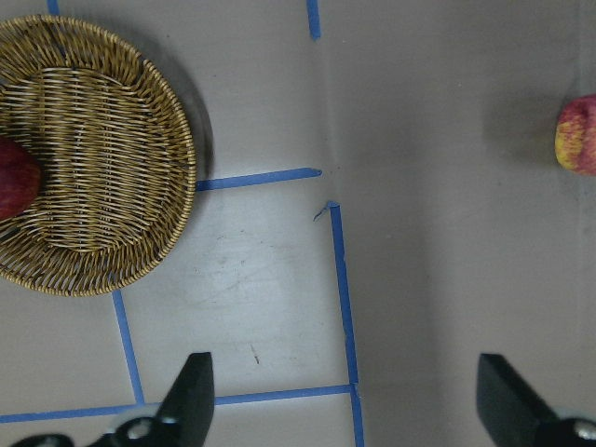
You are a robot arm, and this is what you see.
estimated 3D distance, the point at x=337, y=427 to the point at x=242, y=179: 292 millimeters
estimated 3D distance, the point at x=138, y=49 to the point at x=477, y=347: 451 millimeters
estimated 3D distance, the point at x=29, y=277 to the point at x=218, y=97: 256 millimeters
